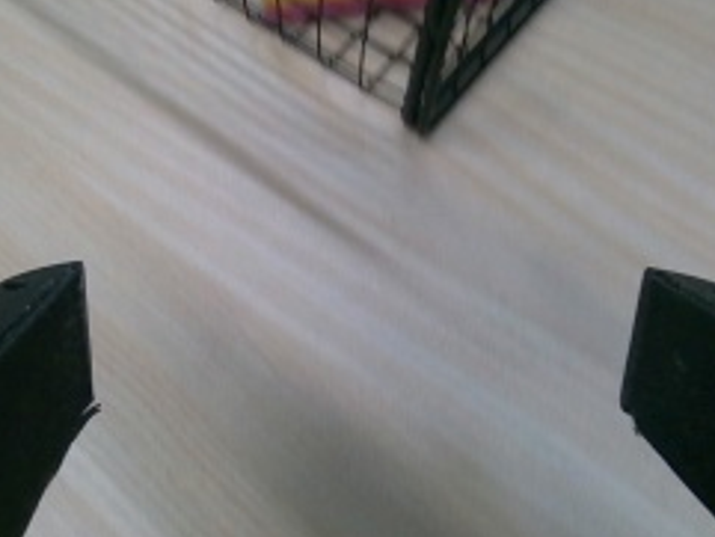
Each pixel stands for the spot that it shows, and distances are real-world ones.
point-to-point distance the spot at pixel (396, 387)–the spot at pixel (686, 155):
9.8 cm.
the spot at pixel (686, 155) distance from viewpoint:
17.4 cm.
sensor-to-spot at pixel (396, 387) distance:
14.6 cm.
